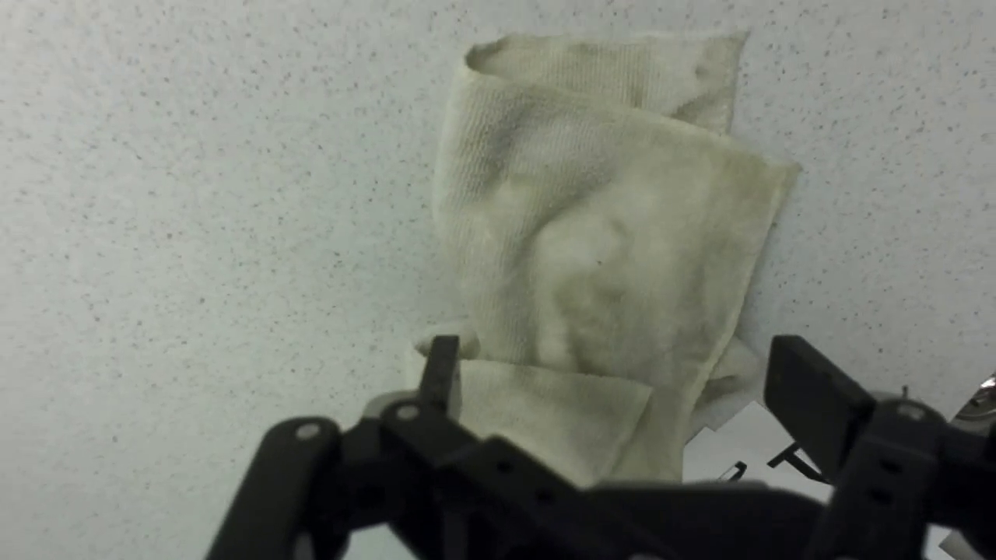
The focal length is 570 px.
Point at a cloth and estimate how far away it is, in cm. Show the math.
Location: (607, 204)
Opposite edges: (448, 260), (757, 258)
Size in the image = √((757 − 448)² + (260 − 258)²) = 309 px
True size ≈ 13.7 cm
Distance from the camera = focal length × true size ÷ size in the image = 570 × 13.7 ÷ 309 = 25.3 cm
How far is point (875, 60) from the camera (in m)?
0.23
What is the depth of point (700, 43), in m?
0.23
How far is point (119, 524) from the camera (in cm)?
34.6
